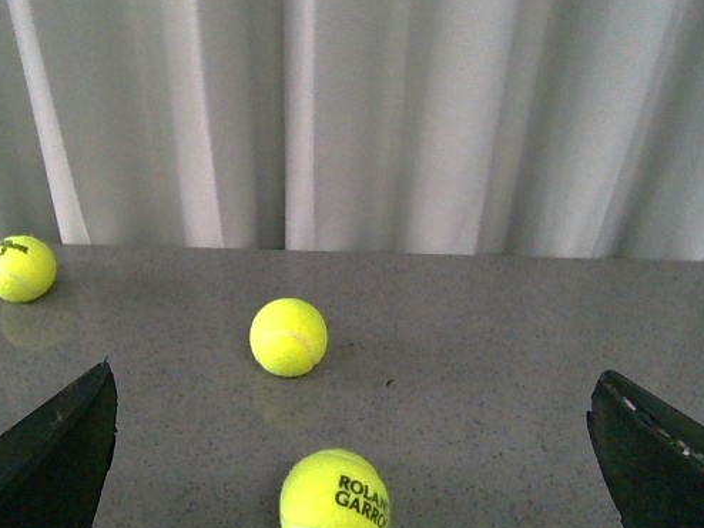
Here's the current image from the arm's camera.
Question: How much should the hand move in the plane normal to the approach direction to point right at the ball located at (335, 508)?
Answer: Right: 1.4 cm, then down: 22.3 cm

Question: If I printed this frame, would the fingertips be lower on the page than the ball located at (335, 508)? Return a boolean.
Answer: False

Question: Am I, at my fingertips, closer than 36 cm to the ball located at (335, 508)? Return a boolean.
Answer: True

